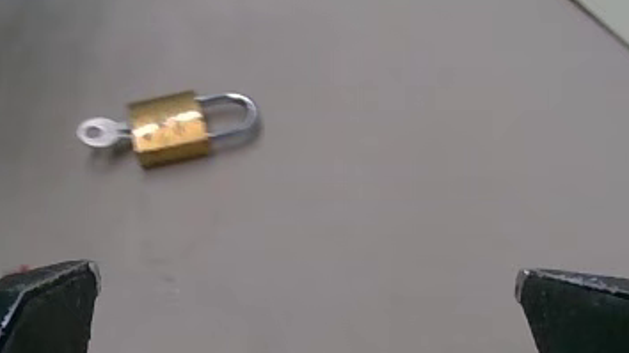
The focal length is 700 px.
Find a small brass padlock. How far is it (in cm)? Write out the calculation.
Location: (167, 130)
Edge pixels: (90, 146), (257, 109)
Apparent size = sqrt((257 - 90)^2 + (146 - 109)^2) = 171 px
Actual size ≈ 5.4 cm
Distance = focal length * actual size / apparent size = 700 * 5.4 / 171 = 22.1 cm
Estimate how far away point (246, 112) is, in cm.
22.8
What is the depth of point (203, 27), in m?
0.253
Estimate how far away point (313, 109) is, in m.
0.229
